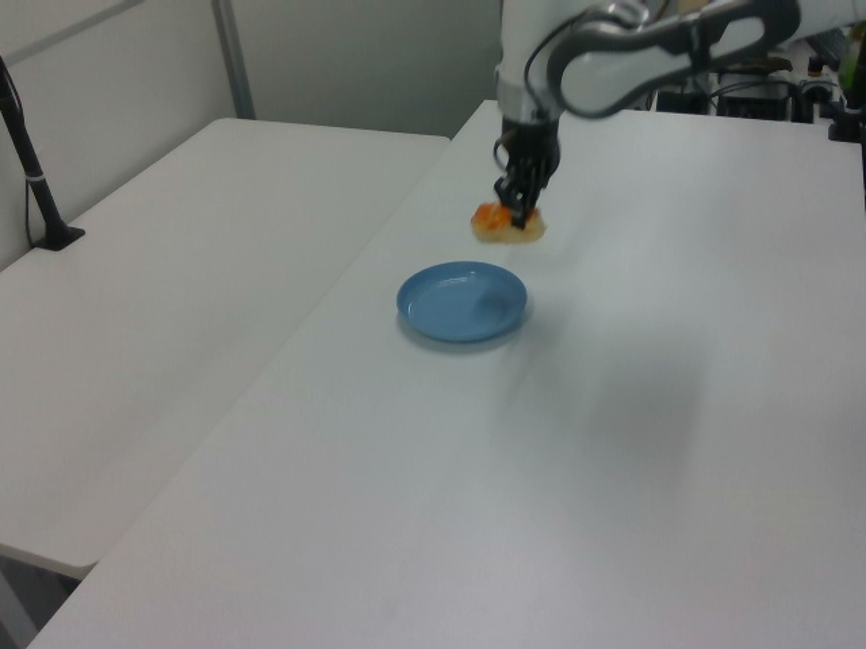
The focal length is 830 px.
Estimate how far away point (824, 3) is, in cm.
81.3
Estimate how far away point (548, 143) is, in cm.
106.7
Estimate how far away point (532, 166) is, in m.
1.10
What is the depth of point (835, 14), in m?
0.82
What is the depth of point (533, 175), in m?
1.11
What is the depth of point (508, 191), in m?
1.09
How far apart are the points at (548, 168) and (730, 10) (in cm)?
37.8
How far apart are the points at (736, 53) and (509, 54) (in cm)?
27.1
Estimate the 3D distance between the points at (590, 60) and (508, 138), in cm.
21.8
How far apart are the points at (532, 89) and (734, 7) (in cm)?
25.9
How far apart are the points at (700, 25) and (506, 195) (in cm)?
34.2
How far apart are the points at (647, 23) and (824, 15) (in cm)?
19.3
